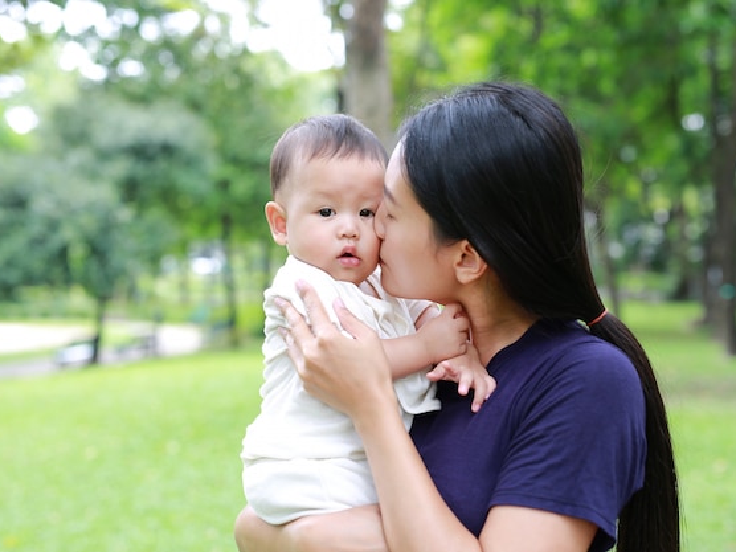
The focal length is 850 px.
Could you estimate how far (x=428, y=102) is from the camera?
1.76m

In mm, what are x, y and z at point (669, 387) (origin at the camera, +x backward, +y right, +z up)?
(-2275, 804, -297)

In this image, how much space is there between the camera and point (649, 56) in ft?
45.1

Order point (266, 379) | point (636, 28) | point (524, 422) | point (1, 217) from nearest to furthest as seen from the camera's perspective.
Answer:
point (524, 422)
point (266, 379)
point (636, 28)
point (1, 217)

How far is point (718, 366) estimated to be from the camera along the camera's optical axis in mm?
14267

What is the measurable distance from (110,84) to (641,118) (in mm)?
11652

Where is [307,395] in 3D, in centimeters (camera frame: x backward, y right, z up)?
(-171, -12, -24)

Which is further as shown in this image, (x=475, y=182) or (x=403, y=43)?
(x=403, y=43)

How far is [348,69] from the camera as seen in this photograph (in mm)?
6931

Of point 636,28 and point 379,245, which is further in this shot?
point 636,28

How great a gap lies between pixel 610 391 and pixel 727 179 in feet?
48.3

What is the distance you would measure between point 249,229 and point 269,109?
3.88 metres

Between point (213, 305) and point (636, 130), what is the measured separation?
23747mm

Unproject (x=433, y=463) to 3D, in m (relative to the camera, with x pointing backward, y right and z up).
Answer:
(-1.59, 0.12, -0.35)

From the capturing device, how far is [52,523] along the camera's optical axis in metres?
6.35

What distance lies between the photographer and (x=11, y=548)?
5.85 m

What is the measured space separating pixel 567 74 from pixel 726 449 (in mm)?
6911

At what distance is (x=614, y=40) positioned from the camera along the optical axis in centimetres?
1267

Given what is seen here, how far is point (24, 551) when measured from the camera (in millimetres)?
5780

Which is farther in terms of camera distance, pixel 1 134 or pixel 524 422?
pixel 1 134

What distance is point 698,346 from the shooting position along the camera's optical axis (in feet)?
58.0

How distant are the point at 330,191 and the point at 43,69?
28671mm

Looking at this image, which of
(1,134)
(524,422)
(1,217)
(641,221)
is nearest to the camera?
(524,422)
